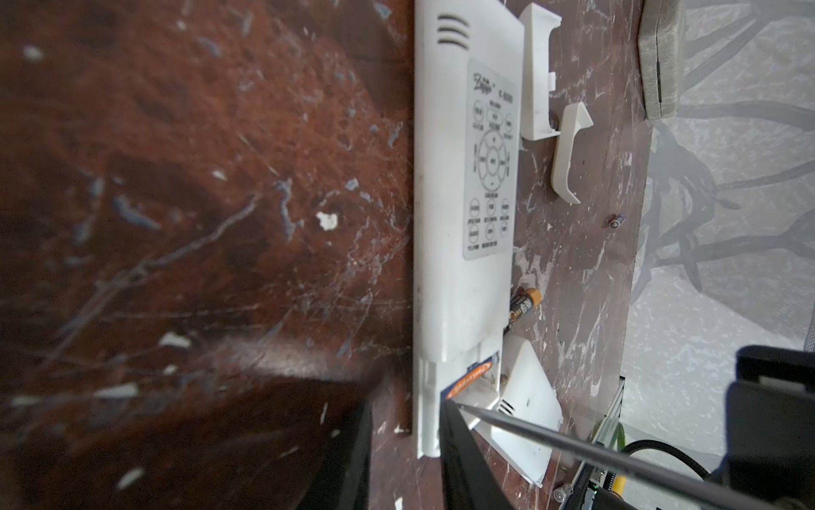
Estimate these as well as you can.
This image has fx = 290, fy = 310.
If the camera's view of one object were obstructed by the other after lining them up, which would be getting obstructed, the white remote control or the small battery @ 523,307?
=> the small battery
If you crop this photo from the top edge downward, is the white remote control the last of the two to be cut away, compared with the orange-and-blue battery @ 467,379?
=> no
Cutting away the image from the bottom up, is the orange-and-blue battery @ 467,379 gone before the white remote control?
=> yes
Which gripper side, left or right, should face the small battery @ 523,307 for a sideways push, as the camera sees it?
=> right
